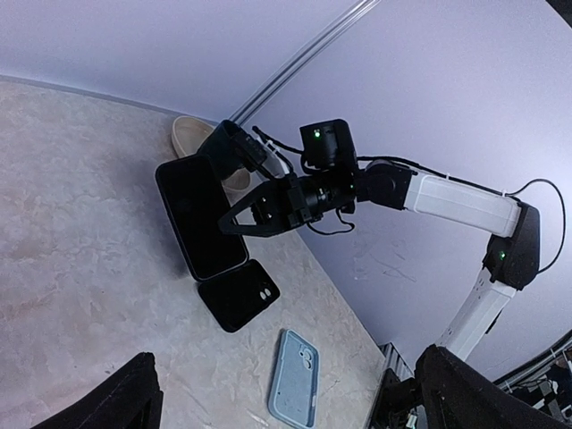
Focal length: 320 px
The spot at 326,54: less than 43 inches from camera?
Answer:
Yes.
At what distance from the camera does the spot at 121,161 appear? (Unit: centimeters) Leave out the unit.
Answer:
41.3
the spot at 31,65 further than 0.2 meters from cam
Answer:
Yes.
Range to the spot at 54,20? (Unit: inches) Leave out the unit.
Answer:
11.9
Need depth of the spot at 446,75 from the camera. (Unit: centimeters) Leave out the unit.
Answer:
64.6
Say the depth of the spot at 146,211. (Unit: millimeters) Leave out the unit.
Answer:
396
